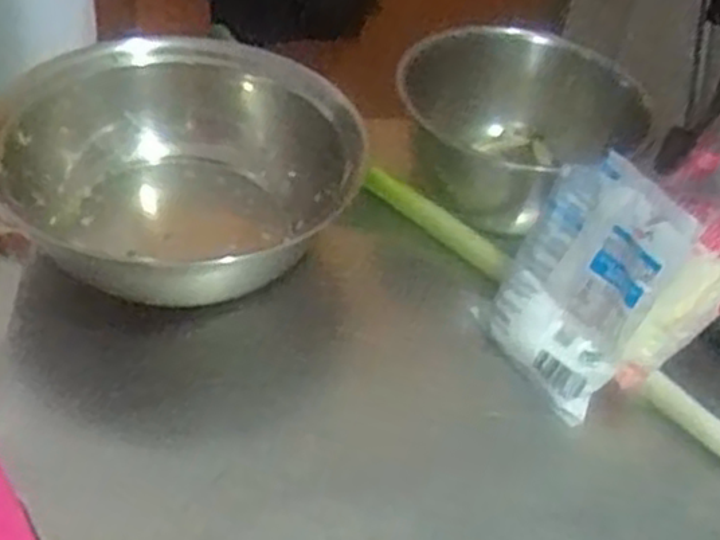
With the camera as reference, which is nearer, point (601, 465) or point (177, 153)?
point (601, 465)

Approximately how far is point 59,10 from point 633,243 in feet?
4.29

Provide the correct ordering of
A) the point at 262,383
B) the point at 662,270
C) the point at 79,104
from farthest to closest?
1. the point at 79,104
2. the point at 262,383
3. the point at 662,270

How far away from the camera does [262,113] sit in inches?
29.21

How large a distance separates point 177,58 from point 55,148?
0.383 ft

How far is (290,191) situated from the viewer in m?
0.76

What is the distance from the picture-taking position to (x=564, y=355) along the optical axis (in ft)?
2.06

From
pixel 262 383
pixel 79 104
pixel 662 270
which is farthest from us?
pixel 79 104

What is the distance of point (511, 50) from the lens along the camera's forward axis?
2.681 feet

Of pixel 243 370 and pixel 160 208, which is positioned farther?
pixel 160 208

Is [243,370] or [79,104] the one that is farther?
[79,104]

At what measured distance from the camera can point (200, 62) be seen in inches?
28.98

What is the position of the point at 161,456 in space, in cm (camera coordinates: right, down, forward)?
(-12.0, 11.3, 57.3)

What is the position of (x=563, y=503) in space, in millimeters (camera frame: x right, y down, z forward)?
(123, 140, 572)

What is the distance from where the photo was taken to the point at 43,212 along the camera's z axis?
706mm

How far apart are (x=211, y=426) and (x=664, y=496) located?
0.932 feet

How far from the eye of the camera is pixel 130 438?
1.915 feet

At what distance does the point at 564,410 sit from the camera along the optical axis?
0.62 meters

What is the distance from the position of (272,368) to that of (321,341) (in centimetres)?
4.5

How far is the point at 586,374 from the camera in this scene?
0.62m

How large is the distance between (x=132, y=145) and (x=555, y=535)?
425mm

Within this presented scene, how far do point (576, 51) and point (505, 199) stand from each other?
155 mm

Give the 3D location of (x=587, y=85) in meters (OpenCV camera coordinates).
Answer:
(0.189, -0.153, 0.788)
